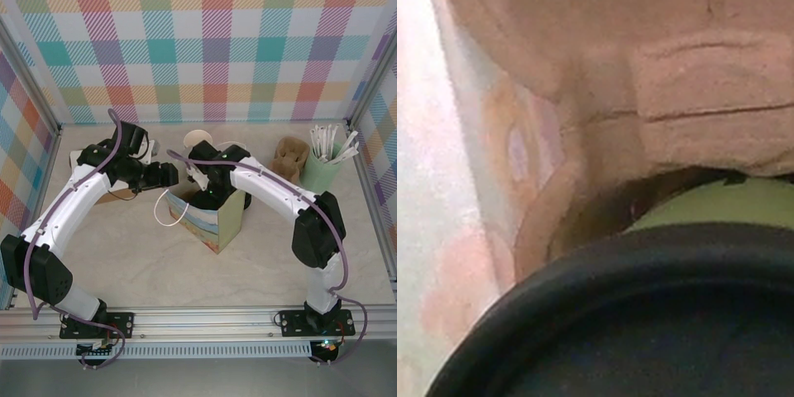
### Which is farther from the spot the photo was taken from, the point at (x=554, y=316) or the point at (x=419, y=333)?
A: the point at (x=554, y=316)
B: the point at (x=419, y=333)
B

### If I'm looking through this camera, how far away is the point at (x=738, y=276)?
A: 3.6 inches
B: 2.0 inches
A

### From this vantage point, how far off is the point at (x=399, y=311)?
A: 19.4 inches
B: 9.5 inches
B

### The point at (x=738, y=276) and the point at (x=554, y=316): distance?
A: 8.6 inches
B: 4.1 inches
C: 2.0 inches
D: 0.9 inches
D

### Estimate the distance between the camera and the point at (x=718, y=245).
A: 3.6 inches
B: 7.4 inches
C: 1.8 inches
A

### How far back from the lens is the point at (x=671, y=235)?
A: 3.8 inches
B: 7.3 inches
A

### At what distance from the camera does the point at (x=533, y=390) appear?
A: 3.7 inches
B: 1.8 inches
A

